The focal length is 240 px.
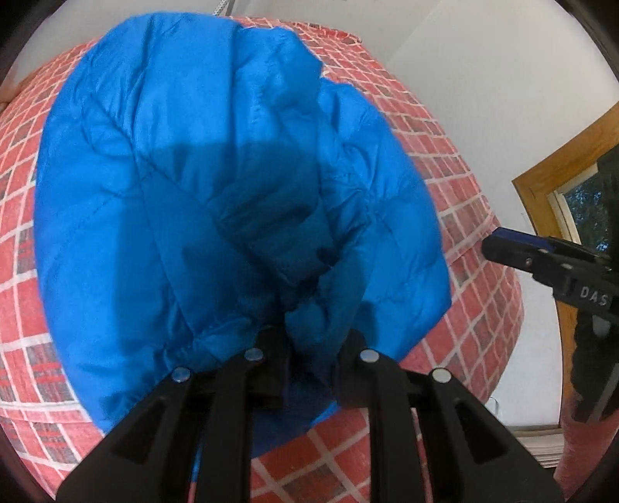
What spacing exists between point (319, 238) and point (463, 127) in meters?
1.192

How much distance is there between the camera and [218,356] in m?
0.093

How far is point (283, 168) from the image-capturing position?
4.95 inches

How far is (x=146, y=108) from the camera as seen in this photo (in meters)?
0.099

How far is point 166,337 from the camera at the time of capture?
0.092 metres

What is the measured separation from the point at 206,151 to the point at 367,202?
4.04 inches

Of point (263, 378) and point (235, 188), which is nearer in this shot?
point (263, 378)

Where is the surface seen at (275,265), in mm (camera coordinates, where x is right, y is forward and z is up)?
(-16, 113, -5)

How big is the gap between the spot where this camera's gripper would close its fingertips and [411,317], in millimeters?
70

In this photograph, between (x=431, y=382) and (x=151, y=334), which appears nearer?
(x=431, y=382)

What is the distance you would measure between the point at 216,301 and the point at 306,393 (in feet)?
0.194

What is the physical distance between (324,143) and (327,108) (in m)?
0.055

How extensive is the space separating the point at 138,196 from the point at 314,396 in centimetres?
13.8

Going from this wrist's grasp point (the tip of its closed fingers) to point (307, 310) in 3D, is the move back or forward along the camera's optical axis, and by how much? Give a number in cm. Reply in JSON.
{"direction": "back", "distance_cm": 3.4}

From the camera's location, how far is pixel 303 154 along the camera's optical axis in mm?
132

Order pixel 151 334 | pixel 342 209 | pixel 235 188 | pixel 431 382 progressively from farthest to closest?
pixel 342 209 > pixel 235 188 > pixel 151 334 > pixel 431 382

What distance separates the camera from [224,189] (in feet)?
0.381

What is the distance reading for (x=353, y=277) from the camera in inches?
4.22

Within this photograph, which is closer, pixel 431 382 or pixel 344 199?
pixel 431 382

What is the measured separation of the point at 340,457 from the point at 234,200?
7.79 inches

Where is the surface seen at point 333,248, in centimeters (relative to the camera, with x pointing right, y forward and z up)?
(1.2, 12.5, 0.3)

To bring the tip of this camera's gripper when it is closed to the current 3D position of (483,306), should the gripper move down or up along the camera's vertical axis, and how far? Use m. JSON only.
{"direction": "down", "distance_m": 0.039}

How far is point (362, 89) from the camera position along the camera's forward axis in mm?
351

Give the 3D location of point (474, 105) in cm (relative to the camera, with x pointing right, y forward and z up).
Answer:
(76.8, 74.2, 69.4)

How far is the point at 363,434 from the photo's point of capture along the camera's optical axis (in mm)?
150

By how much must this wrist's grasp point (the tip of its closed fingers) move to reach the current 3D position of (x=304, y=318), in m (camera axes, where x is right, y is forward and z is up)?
(-0.002, -0.037, 0.009)

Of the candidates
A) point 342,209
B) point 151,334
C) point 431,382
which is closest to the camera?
point 431,382
